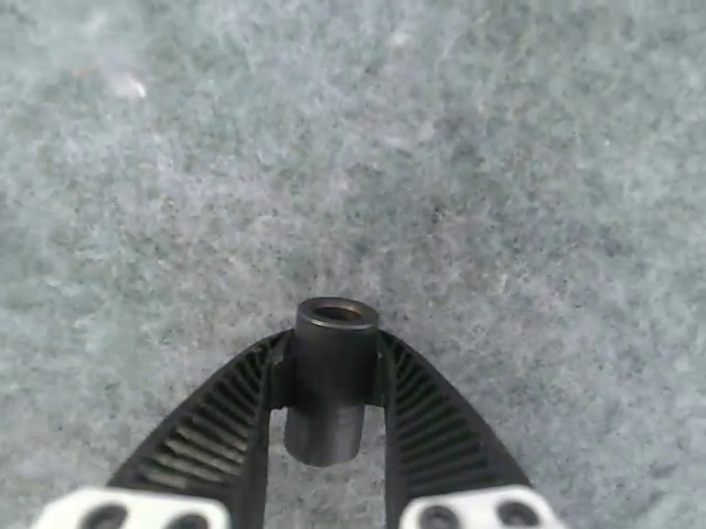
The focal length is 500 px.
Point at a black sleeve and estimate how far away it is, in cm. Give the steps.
Location: (328, 381)
Endpoints: (331, 298), (331, 464)
Span in the image = 464 - 298 = 166 px
True span ~ 3.7 cm
Distance from the camera = focal length * true span / span in the image = 500 * 3.7 / 166 = 11.1 cm
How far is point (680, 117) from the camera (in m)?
0.12
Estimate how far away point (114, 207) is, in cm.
11.6
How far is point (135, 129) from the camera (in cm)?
11.4
